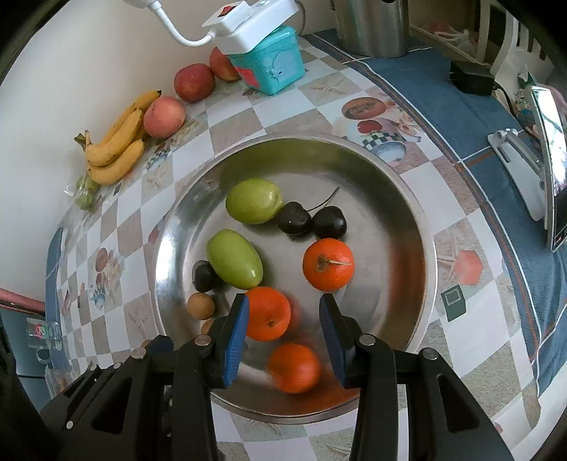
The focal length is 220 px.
Question: So how far away from us is pixel (185,280) in this picture?
A) 0.355 m
B) 0.196 m
Answer: B

Question: Pixel (195,82) vs pixel (391,315): is the first one nearer the camera?
A) No
B) Yes
Answer: A

Question: What's the camera's distance to pixel (383,259)?
A) 0.079 m
B) 0.152 m
Answer: B

Question: Pixel (383,259) or pixel (139,134), farther from camera?
A) pixel (383,259)
B) pixel (139,134)
Answer: B

Question: If I'm looking through this camera, how far away is pixel (401,203)?
A) 0.566 m
B) 0.276 m
C) 0.134 m
D) 0.065 m
Answer: C

Question: Pixel (383,259) to pixel (401,203), how far?
A) 0.044 m
B) 0.067 m
Answer: A

